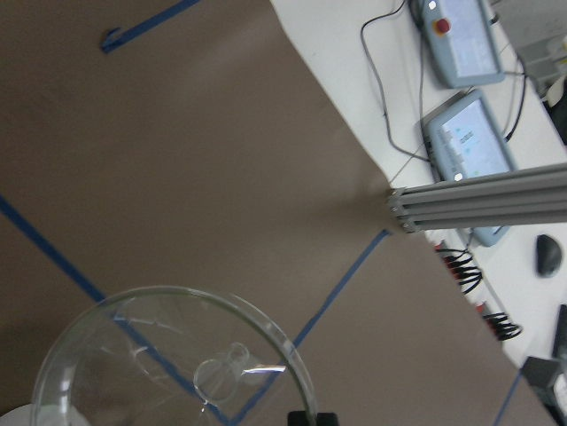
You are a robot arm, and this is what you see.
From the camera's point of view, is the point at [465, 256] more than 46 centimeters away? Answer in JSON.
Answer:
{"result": true}
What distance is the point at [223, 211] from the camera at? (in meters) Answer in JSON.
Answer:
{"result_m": 0.507}
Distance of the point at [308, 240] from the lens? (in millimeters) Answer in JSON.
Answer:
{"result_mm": 580}
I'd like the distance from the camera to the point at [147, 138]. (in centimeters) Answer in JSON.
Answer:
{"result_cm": 45.3}
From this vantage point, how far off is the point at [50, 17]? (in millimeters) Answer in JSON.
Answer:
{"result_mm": 399}
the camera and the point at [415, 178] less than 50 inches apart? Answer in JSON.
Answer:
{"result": true}
